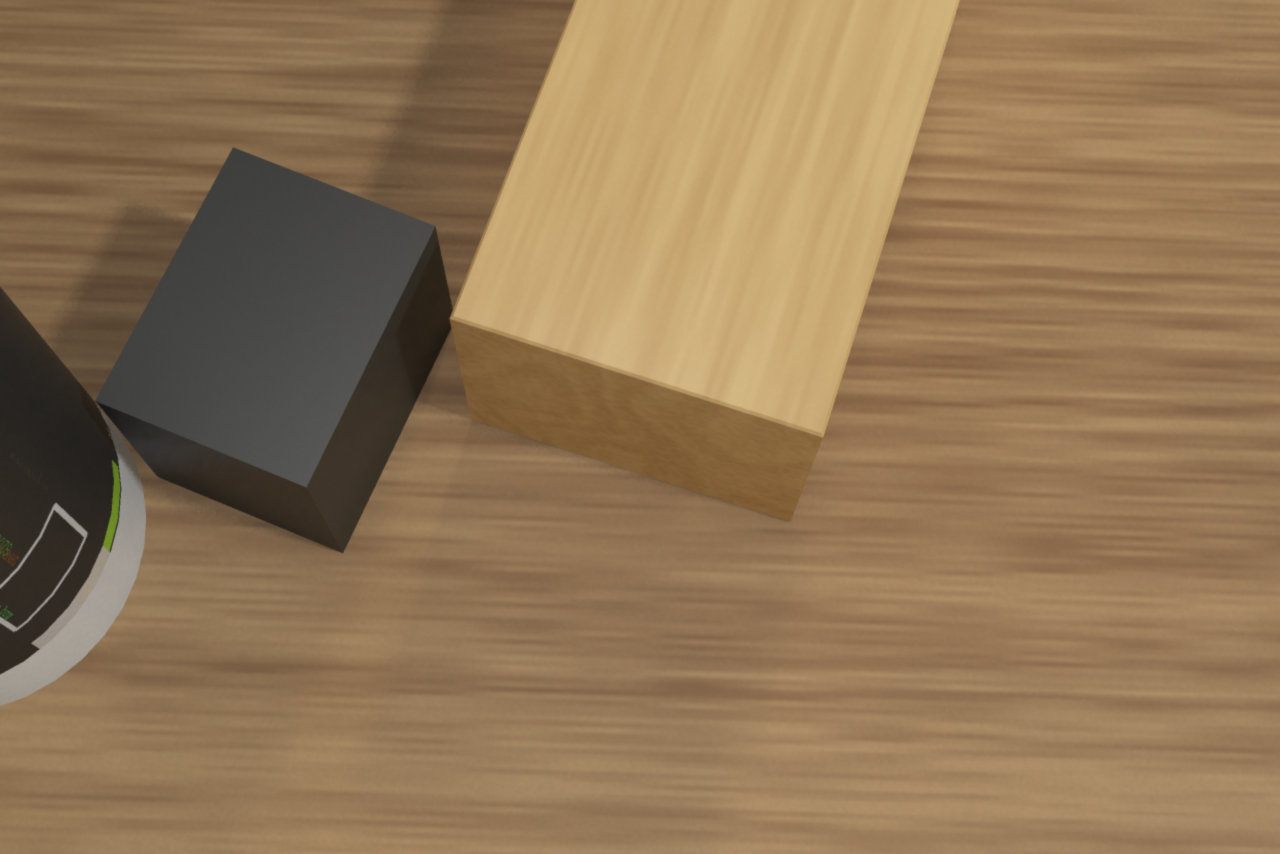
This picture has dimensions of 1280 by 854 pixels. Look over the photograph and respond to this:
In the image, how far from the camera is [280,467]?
234mm

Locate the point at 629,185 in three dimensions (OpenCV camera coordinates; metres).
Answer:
(-0.001, -0.033, 0.240)

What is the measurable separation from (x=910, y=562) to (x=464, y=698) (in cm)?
7.0

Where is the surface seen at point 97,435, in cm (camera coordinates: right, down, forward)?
(-7.5, 0.1, 24.4)

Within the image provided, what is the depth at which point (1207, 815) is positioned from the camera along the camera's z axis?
0.843ft

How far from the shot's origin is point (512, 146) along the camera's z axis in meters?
0.289

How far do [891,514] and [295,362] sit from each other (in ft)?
0.308

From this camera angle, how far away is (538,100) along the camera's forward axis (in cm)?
24.4

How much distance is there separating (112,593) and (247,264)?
5.4 cm

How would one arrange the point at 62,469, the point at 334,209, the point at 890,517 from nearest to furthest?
1. the point at 62,469
2. the point at 334,209
3. the point at 890,517

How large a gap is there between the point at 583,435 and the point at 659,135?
4.7cm

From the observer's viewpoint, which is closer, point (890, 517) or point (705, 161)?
point (705, 161)

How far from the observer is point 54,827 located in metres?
0.253

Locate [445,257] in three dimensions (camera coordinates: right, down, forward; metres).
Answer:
(-0.031, -0.027, 0.283)

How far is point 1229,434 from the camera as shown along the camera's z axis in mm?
276

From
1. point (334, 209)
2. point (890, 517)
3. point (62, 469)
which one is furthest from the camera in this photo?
point (890, 517)

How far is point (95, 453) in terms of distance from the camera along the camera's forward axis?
241mm

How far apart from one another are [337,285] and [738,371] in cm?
5.7

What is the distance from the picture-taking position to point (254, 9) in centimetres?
29.6

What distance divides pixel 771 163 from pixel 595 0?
0.035m

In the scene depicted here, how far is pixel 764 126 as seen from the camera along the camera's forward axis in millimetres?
244

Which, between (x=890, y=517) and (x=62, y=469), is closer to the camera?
(x=62, y=469)
